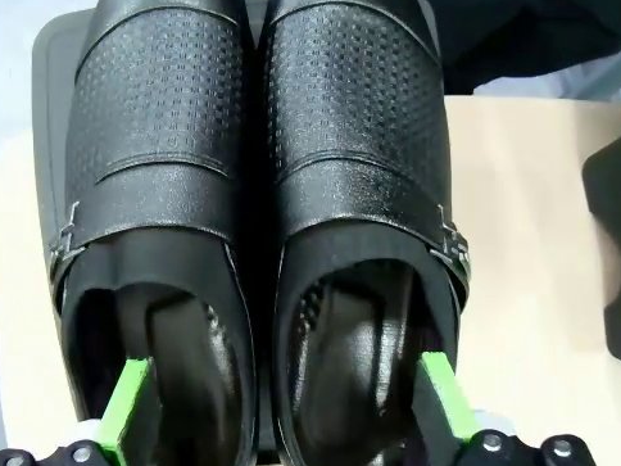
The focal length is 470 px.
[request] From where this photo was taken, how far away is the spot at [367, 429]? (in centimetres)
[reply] around 14.8 centimetres
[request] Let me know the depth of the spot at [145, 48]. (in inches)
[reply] around 6.4 inches
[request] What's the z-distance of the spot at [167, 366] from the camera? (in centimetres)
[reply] around 14.0 centimetres
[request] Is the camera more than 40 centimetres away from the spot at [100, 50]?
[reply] no
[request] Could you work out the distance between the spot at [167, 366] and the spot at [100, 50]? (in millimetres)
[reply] around 128 millimetres
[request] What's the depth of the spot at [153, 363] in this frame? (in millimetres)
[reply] around 138 millimetres
